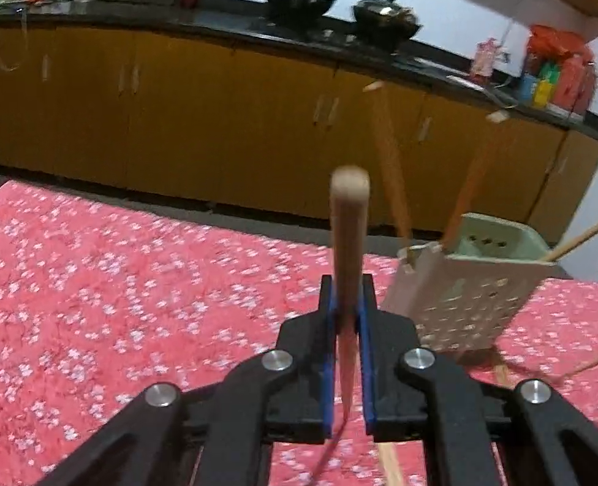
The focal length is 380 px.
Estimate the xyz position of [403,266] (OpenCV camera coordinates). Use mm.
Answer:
(85, 20, 300)

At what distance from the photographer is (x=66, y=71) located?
3.784 ft

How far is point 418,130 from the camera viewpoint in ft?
4.594

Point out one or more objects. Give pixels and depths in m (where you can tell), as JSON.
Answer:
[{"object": "wooden chopstick", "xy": [348, 224]}, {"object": "beige perforated utensil holder", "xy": [465, 292], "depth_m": 0.279}, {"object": "red flowered tablecloth", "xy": [42, 316], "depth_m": 0.284}]

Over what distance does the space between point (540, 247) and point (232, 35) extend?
120.9 centimetres

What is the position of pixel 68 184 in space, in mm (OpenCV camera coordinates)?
(-1065, -226, 1478)

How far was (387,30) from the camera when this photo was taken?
135.3cm

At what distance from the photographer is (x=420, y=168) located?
150.4 cm

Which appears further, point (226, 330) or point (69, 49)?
point (69, 49)

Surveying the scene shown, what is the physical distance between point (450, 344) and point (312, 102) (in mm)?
1161

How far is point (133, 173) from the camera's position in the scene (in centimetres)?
144.4

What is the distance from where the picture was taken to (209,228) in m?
0.451

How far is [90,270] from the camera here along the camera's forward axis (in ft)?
1.138

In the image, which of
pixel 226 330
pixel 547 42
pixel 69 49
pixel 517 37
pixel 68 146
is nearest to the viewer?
pixel 226 330

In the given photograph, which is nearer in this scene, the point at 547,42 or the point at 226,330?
the point at 226,330

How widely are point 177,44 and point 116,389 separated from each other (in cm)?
123.3

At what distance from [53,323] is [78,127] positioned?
1.330m

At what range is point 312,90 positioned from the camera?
1.286 meters
